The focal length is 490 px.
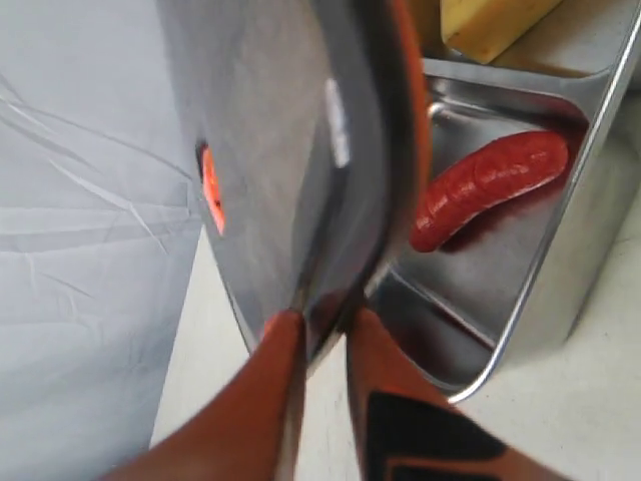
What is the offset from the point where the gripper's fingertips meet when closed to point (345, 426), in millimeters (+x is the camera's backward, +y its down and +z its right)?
(-204, 104, 15)

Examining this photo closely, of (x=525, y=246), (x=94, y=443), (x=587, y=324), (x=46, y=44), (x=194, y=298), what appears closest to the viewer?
(x=587, y=324)

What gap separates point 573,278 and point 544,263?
0.033 m

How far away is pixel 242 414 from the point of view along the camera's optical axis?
7.4cm

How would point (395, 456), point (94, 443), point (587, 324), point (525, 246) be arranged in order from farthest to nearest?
point (94, 443)
point (525, 246)
point (587, 324)
point (395, 456)

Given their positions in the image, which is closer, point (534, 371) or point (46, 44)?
point (534, 371)

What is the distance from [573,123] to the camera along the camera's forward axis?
0.203m

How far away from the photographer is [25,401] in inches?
24.62

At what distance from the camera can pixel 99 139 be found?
0.548 meters

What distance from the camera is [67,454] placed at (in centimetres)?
69.0

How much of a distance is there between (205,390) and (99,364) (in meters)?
0.212

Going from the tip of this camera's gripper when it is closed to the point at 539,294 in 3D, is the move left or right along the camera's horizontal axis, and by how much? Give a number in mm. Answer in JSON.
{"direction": "right", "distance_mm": 69}

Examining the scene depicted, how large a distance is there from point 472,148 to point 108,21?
1.379 ft

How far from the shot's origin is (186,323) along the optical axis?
0.604 meters

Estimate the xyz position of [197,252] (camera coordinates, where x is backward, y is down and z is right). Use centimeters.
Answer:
(-59.6, 4.1, -14.7)

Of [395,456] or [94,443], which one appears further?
[94,443]

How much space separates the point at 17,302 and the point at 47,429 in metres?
0.202

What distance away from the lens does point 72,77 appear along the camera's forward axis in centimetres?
51.2

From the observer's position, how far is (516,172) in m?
0.209

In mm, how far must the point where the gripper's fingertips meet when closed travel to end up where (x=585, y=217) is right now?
107

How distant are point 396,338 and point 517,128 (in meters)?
0.115

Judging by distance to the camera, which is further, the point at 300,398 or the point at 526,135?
the point at 526,135

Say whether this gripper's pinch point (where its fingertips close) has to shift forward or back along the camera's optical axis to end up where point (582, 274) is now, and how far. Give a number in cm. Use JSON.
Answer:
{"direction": "forward", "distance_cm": 6.3}

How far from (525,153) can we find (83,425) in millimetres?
702

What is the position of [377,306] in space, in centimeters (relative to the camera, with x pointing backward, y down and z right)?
(-25.0, 4.5, 2.9)

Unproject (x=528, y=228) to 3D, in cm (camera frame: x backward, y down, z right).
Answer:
(-22.5, 0.5, 9.5)

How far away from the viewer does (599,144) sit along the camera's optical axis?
151 millimetres
